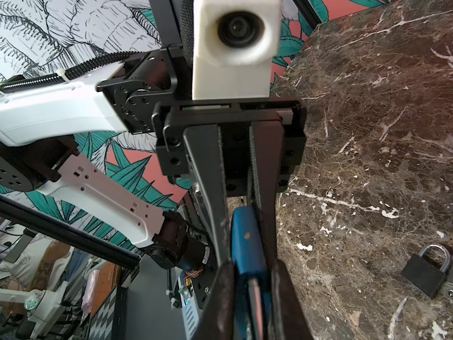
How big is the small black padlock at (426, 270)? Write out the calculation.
True span ≈ 5.3 cm
Opposite edges: (415, 286), (444, 247)
Span in pixels = √((444 - 415)² + (286 - 247)²) = 49 px
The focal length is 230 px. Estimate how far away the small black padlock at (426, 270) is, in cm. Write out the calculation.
Distance from the camera = focal length × true span / span in pixels = 230 × 5.3 / 49 = 24.9 cm
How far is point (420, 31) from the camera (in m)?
0.461
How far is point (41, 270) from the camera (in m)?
1.150
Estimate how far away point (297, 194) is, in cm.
44.9
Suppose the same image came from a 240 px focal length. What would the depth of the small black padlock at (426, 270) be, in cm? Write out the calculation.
Distance from the camera = focal length × true span / span in pixels = 240 × 5.3 / 49 = 26.0 cm
